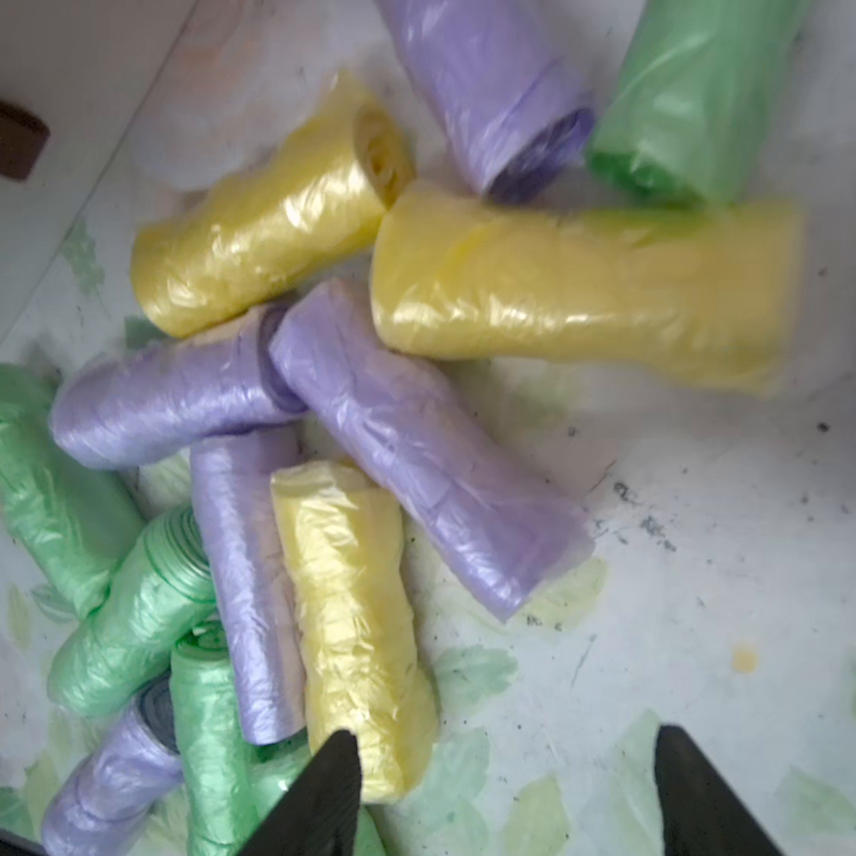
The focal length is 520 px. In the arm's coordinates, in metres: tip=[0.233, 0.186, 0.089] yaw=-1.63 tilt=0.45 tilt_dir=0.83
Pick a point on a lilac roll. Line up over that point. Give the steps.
Lilac roll: pixel (236, 462)
Where the gripper would land: (594, 574)
Gap right in the picture ~ -0.113 m
Gap up in the picture ~ 0.031 m
Picture right, in the arm's axes = (cos(yaw), sin(yaw)) = (cos(-1.63), sin(-1.63)) = (-0.059, -0.998)
Picture up, in the arm's axes = (-sin(yaw), cos(yaw)) = (0.998, -0.059)
Move = gap right * picture right + gap up * picture up = -0.113 * (-0.059, -0.998) + 0.031 * (0.998, -0.059) = (0.038, 0.111) m
New position = tip + move = (0.233, 0.186) + (0.038, 0.111) = (0.271, 0.297) m
Length of the move = sqrt(0.038**2 + 0.111**2) = 0.117 m
Lined up before moving (within 0.02 m)? 0.117 >= 0.02, so no
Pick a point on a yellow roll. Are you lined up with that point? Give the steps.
Yellow roll: pixel (293, 214)
Where the gripper would land: (594, 574)
Gap right in the picture ~ -0.084 m
Gap up in the picture ~ 0.101 m
Picture right, in the arm's axes = (cos(yaw), sin(yaw)) = (cos(-1.63), sin(-1.63)) = (-0.059, -0.998)
Picture up, in the arm's axes = (-sin(yaw), cos(yaw)) = (0.998, -0.059)
Move = gap right * picture right + gap up * picture up = -0.084 * (-0.059, -0.998) + 0.101 * (0.998, -0.059) = (0.106, 0.078) m
New position = tip + move = (0.233, 0.186) + (0.106, 0.078) = (0.339, 0.264) m
Length of the move = sqrt(0.106**2 + 0.078**2) = 0.132 m
Lined up (within 0.02 m)? 0.132 >= 0.02, so no
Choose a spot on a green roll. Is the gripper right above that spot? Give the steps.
Green roll: pixel (71, 514)
Where the gripper would land: (594, 574)
Gap right in the picture ~ -0.204 m
Gap up in the picture ~ 0.004 m
Picture right, in the arm's axes = (cos(yaw), sin(yaw)) = (cos(-1.63), sin(-1.63)) = (-0.059, -0.998)
Picture up, in the arm's axes = (-sin(yaw), cos(yaw)) = (0.998, -0.059)
Move = gap right * picture right + gap up * picture up = -0.204 * (-0.059, -0.998) + 0.004 * (0.998, -0.059) = (0.016, 0.203) m
New position = tip + move = (0.233, 0.186) + (0.016, 0.203) = (0.249, 0.389) m
Length of the move = sqrt(0.016**2 + 0.203**2) = 0.204 m
Lined up (within 0.02 m)? 0.204 >= 0.02, so no
